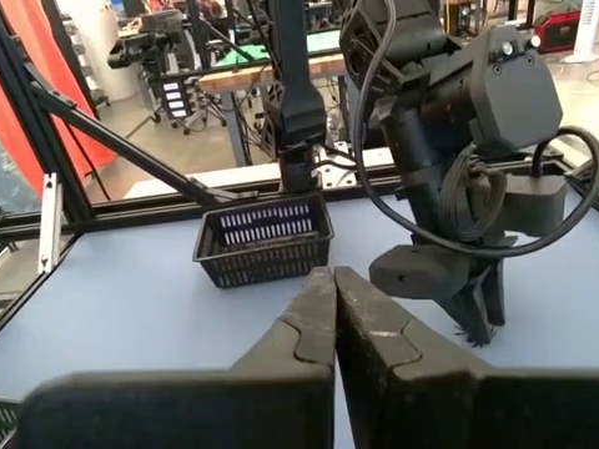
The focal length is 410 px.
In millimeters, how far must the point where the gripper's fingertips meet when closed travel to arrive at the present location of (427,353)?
48

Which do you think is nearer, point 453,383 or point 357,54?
point 453,383

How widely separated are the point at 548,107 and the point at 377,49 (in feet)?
0.408

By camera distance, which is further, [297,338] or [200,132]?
[200,132]

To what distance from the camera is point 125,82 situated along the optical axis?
4.823 meters

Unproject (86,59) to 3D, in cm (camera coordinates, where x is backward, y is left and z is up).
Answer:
(-413.8, 222.2, 172.5)

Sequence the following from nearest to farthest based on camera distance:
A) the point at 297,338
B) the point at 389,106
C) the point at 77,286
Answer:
the point at 297,338
the point at 389,106
the point at 77,286

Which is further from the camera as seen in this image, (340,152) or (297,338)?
(340,152)

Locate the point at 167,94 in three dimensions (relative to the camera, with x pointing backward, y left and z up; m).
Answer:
(-1.866, 0.614, 0.607)

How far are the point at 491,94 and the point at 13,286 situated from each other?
2.408 metres

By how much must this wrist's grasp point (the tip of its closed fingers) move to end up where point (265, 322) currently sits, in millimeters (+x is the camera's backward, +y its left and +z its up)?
(-301, 43, -81)

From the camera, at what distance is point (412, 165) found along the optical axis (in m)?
0.320

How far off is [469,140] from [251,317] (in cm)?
26.7

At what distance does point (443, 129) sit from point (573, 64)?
16.470ft

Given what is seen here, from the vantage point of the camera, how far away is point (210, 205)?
0.618m

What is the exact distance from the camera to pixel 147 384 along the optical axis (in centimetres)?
3.4

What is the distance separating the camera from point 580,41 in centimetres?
407.4

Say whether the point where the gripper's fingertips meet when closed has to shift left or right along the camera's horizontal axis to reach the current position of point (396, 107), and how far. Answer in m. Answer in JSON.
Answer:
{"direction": "right", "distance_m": 0.067}

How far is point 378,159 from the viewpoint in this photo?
694 millimetres

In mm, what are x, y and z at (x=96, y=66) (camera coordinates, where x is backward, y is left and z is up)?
(-4291, 2193, 1706)

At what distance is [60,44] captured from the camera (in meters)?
3.251

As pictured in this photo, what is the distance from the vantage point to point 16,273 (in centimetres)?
211.3

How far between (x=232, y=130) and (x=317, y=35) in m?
0.577

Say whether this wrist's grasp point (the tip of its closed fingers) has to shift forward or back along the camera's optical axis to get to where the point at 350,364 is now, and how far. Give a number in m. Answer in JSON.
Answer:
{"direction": "back", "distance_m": 0.026}

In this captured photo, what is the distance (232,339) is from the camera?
0.397 meters

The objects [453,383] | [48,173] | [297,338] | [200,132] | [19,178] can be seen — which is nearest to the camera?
[453,383]

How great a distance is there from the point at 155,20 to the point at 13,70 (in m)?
1.645
